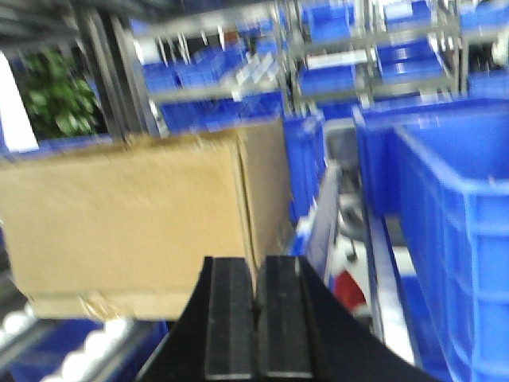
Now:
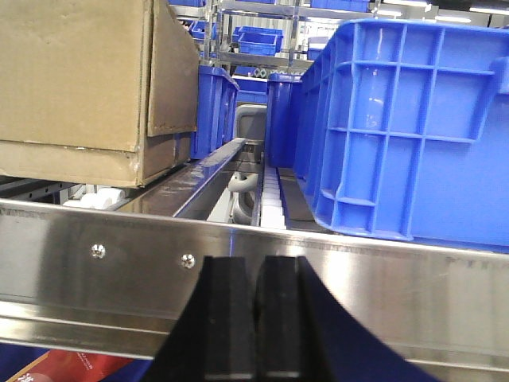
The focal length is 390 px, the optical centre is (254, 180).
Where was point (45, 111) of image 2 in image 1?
[165, 261]
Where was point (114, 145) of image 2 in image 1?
hidden
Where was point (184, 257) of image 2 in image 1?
out of view
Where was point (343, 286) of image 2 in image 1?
out of view
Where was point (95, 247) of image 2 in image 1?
out of view
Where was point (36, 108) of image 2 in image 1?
[157, 260]
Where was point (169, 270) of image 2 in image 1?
out of view
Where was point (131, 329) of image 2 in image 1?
out of view
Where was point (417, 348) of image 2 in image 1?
out of view
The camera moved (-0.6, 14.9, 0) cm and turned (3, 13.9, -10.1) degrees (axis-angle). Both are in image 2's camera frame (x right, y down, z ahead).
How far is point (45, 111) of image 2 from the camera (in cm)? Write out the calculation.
Match in image 1: (165, 261)
Lens distortion: small
Corrected for the turn = (165, 261) rotated by (-3, -13.9, 10.1) degrees = (39, 264)
Shift in y = 264 - 111 = 153 px
Pixels from centre = 264 - 180 = 84 px
Depth = (focal length * move down - pixels from centre * move ahead) / shift = (390 * 14.9 - 84 * 0) / 153 = (5811 - 0) / 153 = 5811 / 153 = 38.0 cm
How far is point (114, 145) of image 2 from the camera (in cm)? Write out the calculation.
Match in image 1: hidden, so can't triangulate
Estimated depth ≈ 38.7 cm
